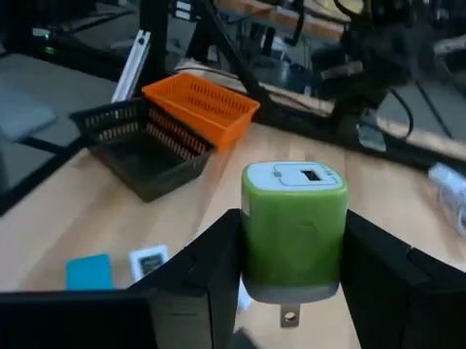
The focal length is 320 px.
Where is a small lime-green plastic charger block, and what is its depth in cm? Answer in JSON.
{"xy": [295, 190], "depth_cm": 8.1}
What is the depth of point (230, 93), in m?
0.532
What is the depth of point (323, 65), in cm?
38.3
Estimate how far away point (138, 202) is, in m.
0.372
